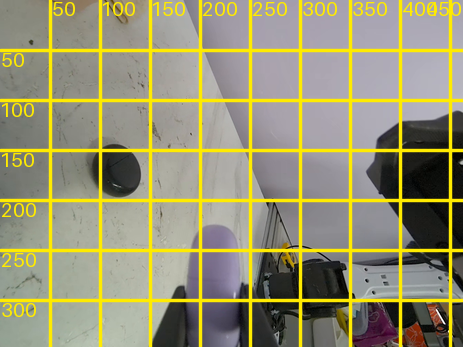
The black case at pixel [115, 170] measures 0.04 m across.
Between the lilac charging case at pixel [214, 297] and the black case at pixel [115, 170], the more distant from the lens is the black case.
